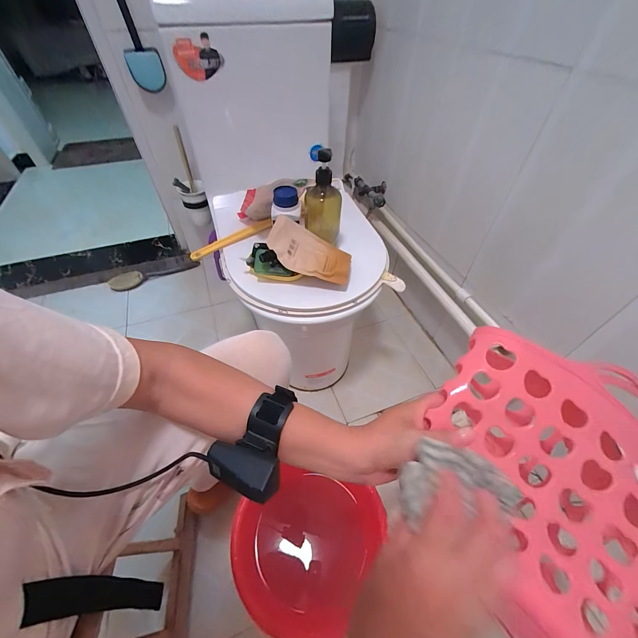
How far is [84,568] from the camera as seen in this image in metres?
0.321

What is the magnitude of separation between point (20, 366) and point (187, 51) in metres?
0.685

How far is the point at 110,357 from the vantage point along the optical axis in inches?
10.05

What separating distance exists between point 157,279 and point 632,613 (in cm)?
131.3

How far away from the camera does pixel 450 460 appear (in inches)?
9.57

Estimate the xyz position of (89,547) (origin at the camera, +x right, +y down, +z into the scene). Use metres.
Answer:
(-0.255, 0.255, 0.325)

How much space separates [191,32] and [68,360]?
666mm

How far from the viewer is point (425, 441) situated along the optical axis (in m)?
0.246

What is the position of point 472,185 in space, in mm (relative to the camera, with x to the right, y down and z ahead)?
(548, -476, 1043)

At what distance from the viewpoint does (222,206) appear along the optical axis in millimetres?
765

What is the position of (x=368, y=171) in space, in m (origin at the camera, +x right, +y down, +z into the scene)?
(0.207, -0.615, 1.222)

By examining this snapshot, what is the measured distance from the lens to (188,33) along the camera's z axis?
0.556m

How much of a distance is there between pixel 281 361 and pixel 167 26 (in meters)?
0.678

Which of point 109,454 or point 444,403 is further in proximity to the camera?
point 109,454

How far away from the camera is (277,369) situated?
389 mm

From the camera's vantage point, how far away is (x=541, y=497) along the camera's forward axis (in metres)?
0.258

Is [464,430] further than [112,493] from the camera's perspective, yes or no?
No

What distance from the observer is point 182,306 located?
1112mm

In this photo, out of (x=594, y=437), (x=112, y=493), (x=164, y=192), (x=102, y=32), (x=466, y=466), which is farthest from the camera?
(x=164, y=192)

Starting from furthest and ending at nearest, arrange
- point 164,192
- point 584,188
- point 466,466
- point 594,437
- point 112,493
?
point 164,192, point 584,188, point 112,493, point 594,437, point 466,466

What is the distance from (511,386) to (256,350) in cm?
29.5

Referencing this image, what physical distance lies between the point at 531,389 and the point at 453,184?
1.028 meters
